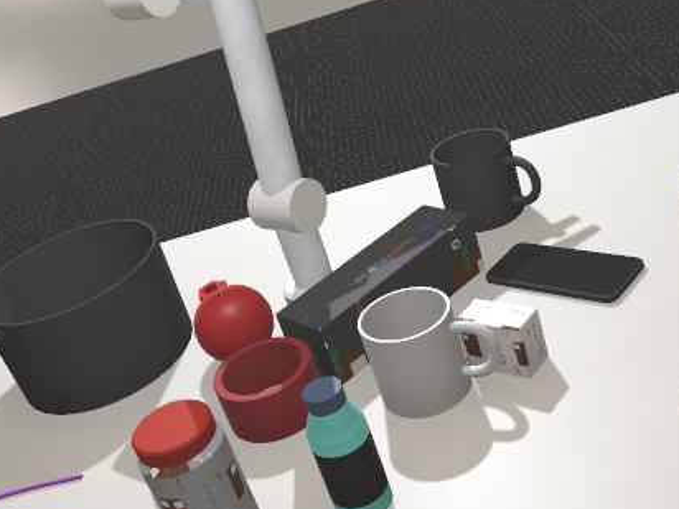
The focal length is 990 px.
### In this picture, how far from the camera is the bottle seen at 345,452? Answer in mm. Reply in plain English.
The bottle seen at 345,452 sits about 714 millimeters away.

### Quick check: how far is the spot at pixel 7,269 from the pot seen at 83,338? Answer in mm. Reply in plain English.
approx 184 millimeters

### What's the camera's distance to the spot at pixel 435,186? Answer in mm. Reply in plain English.
Depth: 1202 millimeters.

### Is the spot at pixel 276,297 nearer the camera than the spot at pixel 539,430, or is it the reverse? Reply in plain English.
That's the spot at pixel 539,430.

### Next: the pot seen at 83,338 or the jar seen at 200,488, which is closer to the camera? Reply in plain English.
The jar, it seems.

### the depth at the spot at pixel 50,292? Answer in mm. Reply in plain English.
Its depth is about 1123 millimeters.

### If you measured from the camera, how much farther would the spot at pixel 7,269 be than the spot at pixel 547,386? Answer in mm. Reply in plain English.
About 262 millimeters further away.

### How far is the spot at pixel 444,366 from where the picture was taken? Answer in mm. Reply in plain English.
Roughly 814 millimeters from the viewpoint.

